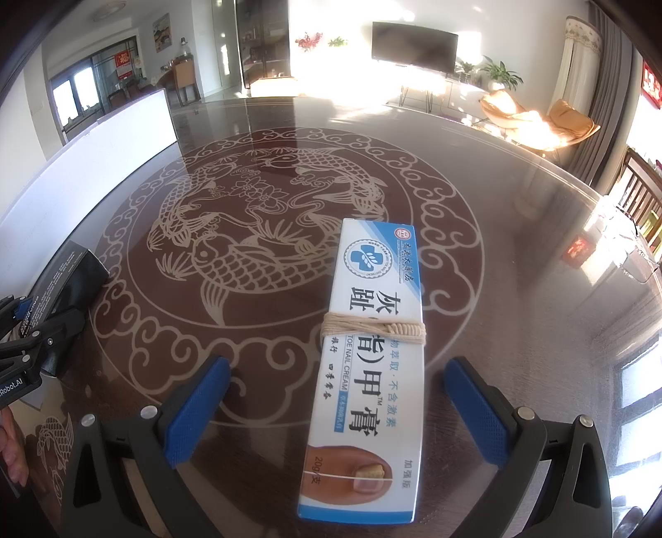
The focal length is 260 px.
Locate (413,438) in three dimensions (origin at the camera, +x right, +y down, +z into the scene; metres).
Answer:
(0.028, 0.056, 0.075)

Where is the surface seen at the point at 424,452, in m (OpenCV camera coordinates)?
(0.040, 0.076, 0.090)

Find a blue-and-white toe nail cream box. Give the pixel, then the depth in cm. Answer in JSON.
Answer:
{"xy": [372, 352], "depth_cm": 9.6}

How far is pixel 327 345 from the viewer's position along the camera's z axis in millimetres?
97

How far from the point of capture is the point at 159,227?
0.181 meters

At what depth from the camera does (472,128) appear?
1.136ft

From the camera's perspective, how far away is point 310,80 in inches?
92.29

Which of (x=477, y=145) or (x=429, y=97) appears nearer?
(x=477, y=145)

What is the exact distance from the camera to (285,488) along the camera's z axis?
0.081 meters

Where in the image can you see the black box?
[70, 273]

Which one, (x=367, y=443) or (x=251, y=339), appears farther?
(x=251, y=339)

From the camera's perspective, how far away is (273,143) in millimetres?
266

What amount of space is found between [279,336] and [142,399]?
9.1 cm

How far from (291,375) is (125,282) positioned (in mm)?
150

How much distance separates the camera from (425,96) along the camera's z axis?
197.0 cm

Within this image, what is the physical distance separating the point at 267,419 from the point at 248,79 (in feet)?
13.365

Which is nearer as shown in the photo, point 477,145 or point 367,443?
point 367,443

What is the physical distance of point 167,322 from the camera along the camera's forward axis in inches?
5.05

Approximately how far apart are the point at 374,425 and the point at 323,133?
12.42 inches
